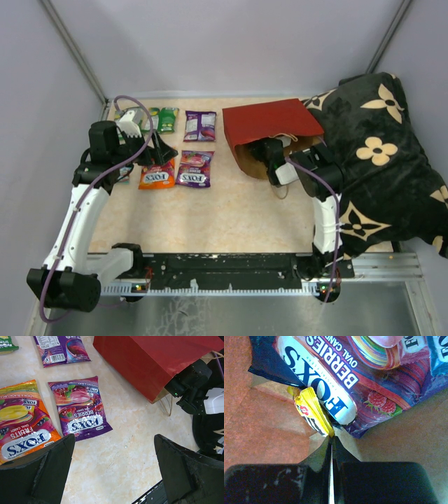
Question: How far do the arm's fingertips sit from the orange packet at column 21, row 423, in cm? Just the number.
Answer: 24.8

